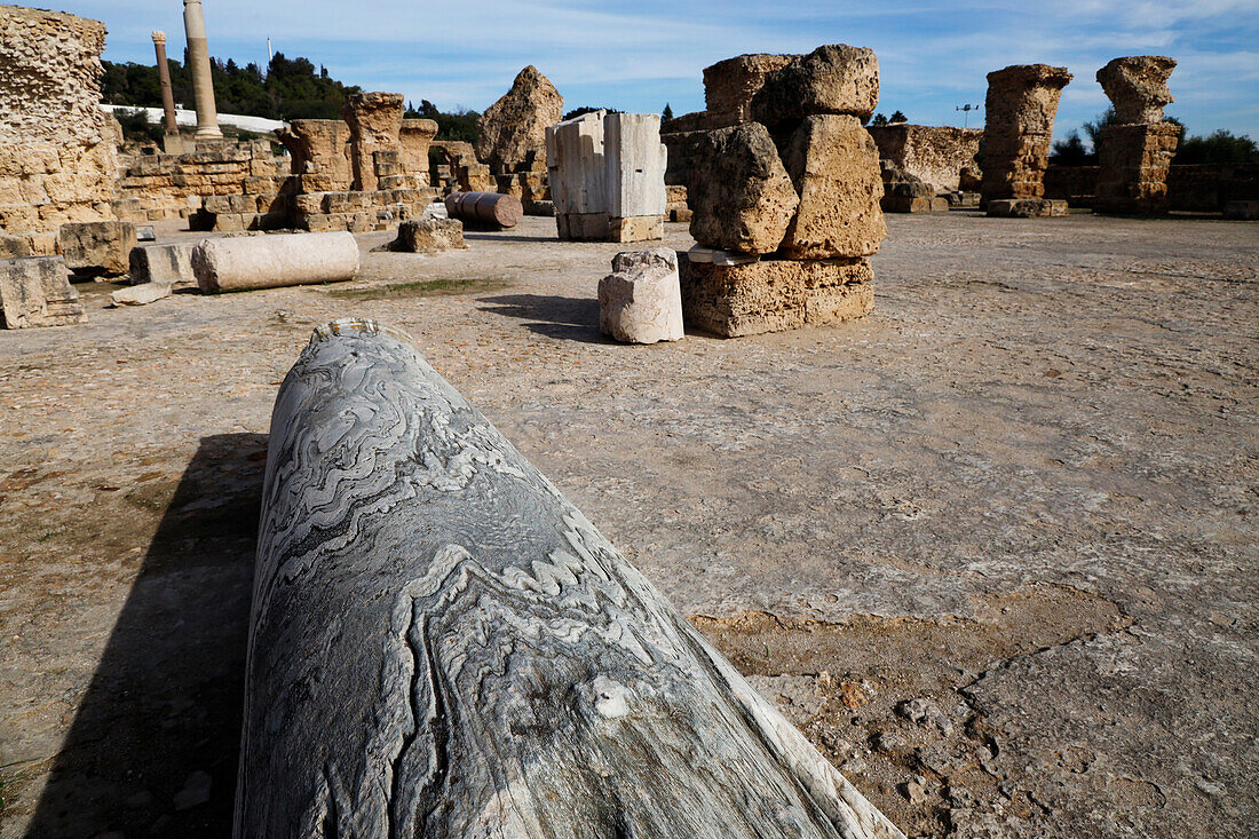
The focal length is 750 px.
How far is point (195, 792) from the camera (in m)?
1.623
